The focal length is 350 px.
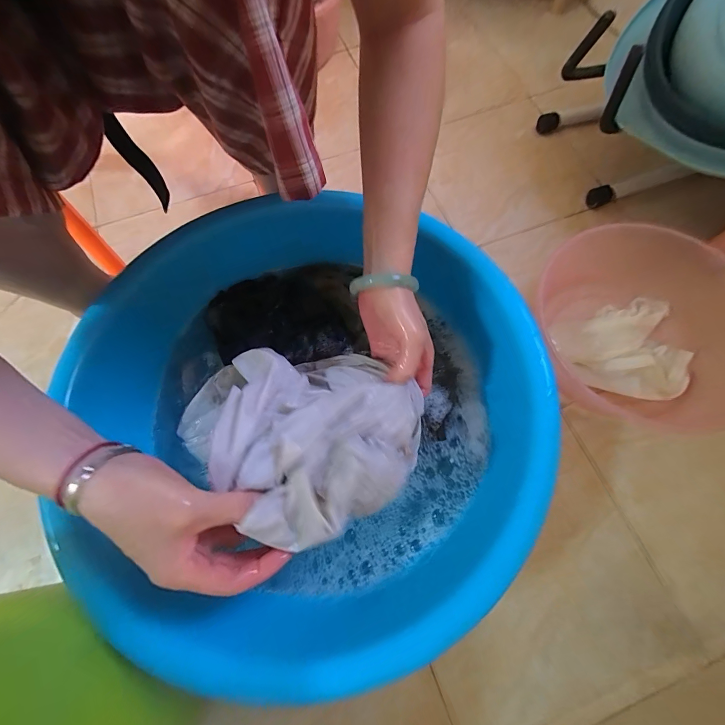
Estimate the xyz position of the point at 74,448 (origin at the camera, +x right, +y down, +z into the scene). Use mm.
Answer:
(-190, 57, 228)

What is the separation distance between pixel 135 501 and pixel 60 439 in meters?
0.067

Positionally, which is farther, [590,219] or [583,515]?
[590,219]

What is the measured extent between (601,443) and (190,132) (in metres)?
0.932

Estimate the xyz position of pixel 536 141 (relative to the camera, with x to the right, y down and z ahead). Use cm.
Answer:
(35.3, -44.9, 70.0)

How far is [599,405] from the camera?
1.602 feet

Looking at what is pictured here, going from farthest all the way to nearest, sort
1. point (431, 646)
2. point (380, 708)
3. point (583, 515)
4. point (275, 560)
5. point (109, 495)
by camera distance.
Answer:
point (583, 515) > point (380, 708) > point (431, 646) > point (275, 560) > point (109, 495)

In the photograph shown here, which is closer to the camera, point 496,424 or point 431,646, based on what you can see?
point 431,646

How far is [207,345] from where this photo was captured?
18.79 inches

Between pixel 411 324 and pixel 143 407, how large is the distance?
339 mm

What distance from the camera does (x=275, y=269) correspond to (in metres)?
0.492

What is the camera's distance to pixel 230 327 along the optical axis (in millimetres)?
470

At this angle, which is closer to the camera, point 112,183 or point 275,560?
point 275,560

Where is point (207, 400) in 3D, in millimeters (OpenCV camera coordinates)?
(-188, 46, 419)

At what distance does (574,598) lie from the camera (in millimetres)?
433

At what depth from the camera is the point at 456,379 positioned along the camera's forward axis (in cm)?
44.8

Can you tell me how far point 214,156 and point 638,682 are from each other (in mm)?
1022

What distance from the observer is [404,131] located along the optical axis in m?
0.293

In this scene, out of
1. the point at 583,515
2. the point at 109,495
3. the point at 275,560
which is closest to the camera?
the point at 109,495

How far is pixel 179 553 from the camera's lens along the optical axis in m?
0.227

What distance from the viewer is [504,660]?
0.406m

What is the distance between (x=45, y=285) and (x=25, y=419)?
0.551ft

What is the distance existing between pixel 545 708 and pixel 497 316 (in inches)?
17.54
